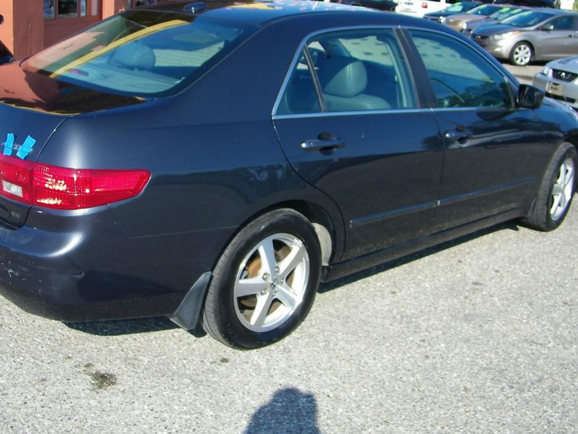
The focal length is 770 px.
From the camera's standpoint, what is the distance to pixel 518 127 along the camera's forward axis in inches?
203

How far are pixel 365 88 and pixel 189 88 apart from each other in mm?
1180

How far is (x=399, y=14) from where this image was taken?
14.7 feet

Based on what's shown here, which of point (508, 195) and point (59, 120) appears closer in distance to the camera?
point (59, 120)

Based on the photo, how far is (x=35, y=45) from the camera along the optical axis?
38.6 ft

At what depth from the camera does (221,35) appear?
12.3 ft

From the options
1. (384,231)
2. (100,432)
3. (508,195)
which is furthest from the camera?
(508,195)

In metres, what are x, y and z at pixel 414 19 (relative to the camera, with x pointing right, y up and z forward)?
(0.76, 1.20, 4.67)

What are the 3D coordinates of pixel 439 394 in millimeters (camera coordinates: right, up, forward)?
(689, -813, 3564)

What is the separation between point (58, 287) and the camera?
9.96 ft

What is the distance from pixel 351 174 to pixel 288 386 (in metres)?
1.12

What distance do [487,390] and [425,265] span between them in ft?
5.20

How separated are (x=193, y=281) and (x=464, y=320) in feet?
5.83

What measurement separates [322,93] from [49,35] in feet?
34.2

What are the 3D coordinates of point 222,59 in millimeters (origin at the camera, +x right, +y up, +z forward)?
(-305, 723, 3507)

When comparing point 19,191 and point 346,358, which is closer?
point 19,191

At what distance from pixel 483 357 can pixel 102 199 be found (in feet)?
6.97

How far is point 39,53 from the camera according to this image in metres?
4.32

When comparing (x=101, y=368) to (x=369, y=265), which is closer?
(x=101, y=368)

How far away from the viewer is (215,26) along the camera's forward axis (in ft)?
12.7

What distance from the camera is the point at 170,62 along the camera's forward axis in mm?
3694

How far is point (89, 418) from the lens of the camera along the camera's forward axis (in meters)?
3.08

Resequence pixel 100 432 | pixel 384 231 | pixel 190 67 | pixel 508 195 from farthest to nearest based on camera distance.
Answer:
pixel 508 195 → pixel 384 231 → pixel 190 67 → pixel 100 432
